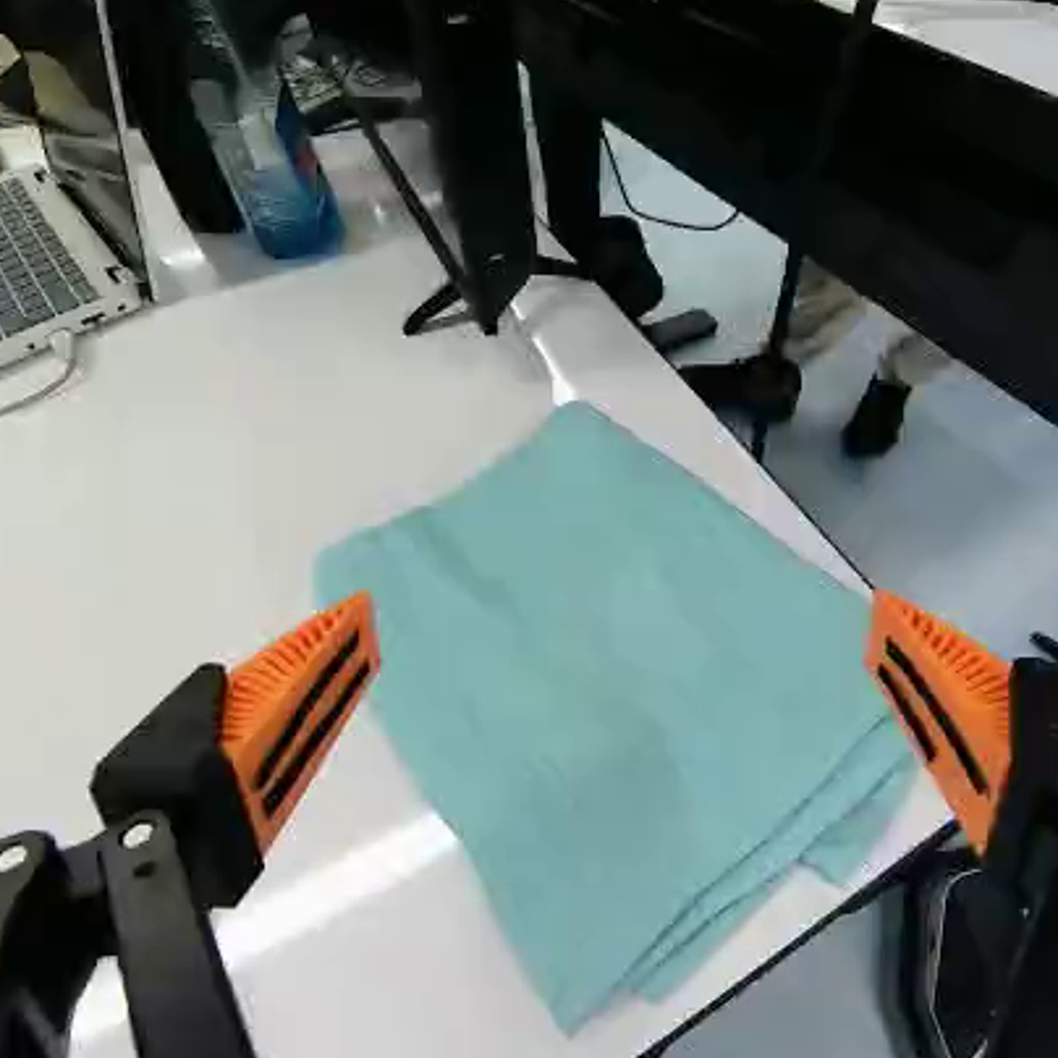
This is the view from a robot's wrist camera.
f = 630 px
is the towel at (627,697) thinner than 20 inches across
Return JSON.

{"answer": true}

